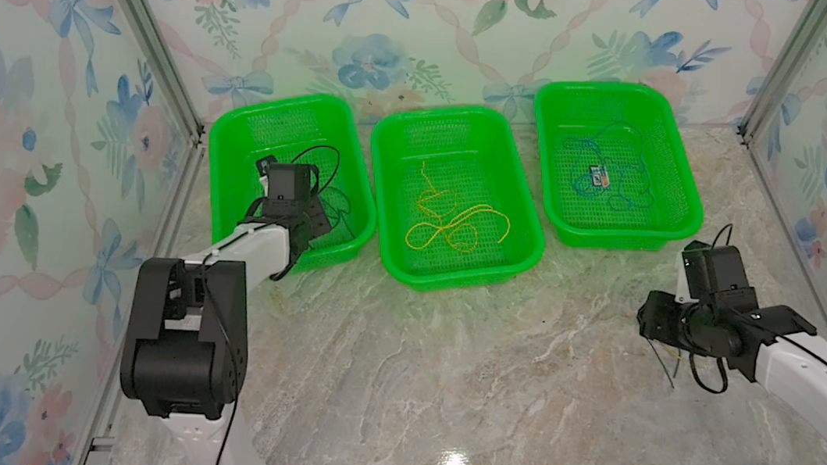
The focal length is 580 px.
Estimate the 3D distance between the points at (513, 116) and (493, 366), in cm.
55.8
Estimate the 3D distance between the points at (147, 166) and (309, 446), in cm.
61.5
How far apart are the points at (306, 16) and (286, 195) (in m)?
0.420
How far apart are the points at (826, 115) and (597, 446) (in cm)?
71.4
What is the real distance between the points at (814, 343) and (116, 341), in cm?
101.0
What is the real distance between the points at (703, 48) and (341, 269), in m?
0.794
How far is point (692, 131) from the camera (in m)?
1.241
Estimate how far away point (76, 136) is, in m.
0.880
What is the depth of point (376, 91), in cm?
120.5
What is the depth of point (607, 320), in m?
0.960
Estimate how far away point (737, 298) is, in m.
0.672
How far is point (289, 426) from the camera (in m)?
0.850
